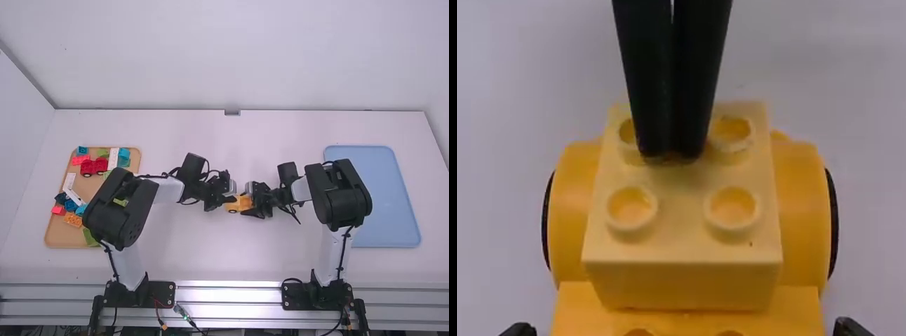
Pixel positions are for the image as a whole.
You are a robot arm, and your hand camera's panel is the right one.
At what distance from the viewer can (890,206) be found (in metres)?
0.12

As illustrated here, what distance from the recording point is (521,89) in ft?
0.52

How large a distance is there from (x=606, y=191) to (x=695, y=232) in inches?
0.68

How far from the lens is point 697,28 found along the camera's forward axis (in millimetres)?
65

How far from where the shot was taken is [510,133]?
14.5cm

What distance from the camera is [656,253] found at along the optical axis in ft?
0.23

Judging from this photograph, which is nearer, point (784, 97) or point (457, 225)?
point (457, 225)

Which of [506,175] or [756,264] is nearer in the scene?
[756,264]

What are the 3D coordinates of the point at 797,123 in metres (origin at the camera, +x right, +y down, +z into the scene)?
(0.036, -0.014, 0.143)

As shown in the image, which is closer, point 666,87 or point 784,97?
point 666,87

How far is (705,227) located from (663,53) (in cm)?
2.7

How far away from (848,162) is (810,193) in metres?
0.05

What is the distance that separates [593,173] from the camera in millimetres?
92

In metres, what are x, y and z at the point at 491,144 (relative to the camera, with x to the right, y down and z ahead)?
(-0.059, -0.007, 0.143)

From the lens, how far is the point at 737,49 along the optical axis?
16.5 cm

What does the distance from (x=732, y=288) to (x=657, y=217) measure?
1.7 centimetres

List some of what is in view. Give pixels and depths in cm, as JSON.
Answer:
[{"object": "pale brick", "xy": [683, 265], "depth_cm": 7.0}]

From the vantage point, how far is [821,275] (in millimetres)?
89
